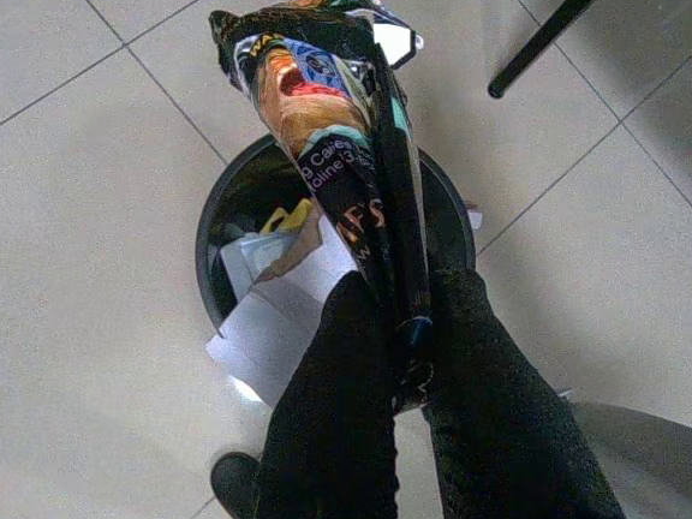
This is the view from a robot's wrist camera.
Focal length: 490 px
- Along the viewing direction, how far away is the paper at <272, 327>? Report lengths in inches. Digits only.
= 15.8
- Let me know how far beyond the bin at <218, 231> the spot at <29, 272> sits along the viewing direction. Report lengths in inches. Digits only.
= 6.9
- Measure the paper at <272, 327> to the bin at <218, 231>, straight line. Report lengths in inches. Digits only.
= 3.9
- How far from the spot at <197, 173> is the crumpled wrapper at <333, 127>? Report lengths in inches. Digits only.
= 22.9
- If I drew a straight line from the spot at <29, 272> to the spot at <195, 488>, how long would it be? Report lengths in inches. Digits only.
= 13.2
- Report the depth value at the spot at <195, 488>. Report lengths in inches. Digits only.
= 23.5
- What depth would a depth sensor at the camera report for the crumpled wrapper at <333, 127>? Report lengths in inches. Digits only.
= 4.1
- I'd like to know the distance between the spot at <125, 497> and the spot at <511, 190>. Report lengths in inches. Digits only.
= 25.8
